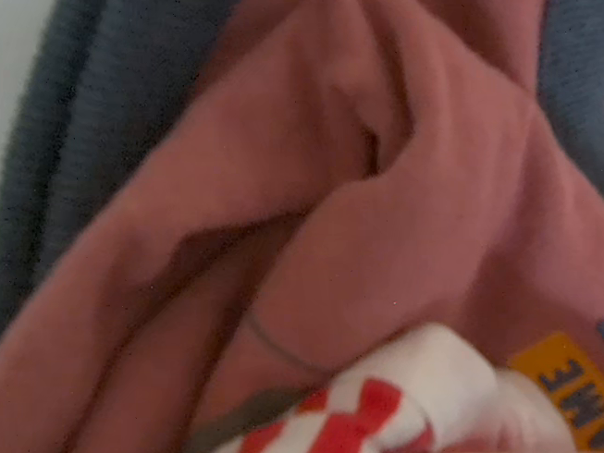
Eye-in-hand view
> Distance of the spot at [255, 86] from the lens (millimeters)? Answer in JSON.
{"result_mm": 82}
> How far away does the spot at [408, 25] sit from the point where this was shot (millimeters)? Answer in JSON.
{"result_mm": 81}
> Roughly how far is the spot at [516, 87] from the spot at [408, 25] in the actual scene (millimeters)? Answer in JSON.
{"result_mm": 20}
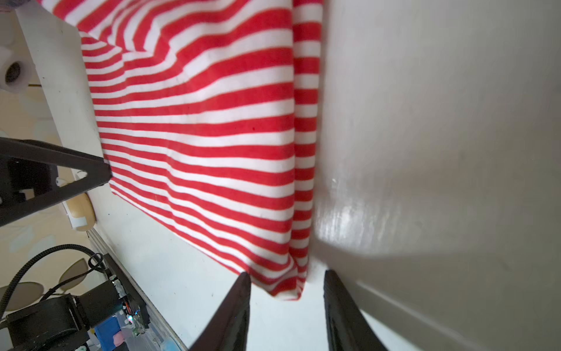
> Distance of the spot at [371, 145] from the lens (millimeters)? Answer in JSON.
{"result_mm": 69}
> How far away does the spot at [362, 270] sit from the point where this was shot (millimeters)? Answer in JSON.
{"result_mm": 85}
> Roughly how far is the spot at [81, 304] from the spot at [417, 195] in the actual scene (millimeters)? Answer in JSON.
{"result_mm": 577}
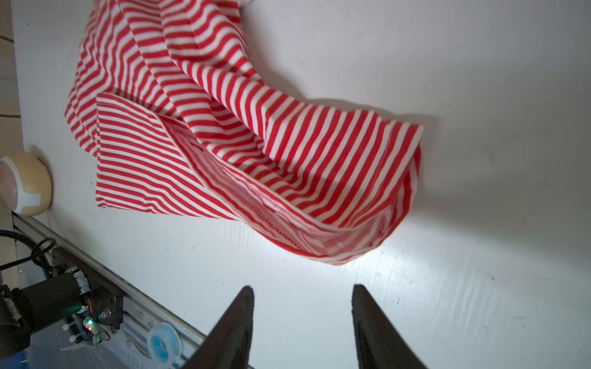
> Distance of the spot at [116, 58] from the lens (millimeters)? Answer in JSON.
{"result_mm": 233}
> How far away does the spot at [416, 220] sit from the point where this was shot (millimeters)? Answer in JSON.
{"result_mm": 151}
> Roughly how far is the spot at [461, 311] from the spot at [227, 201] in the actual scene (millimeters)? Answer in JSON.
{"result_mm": 190}
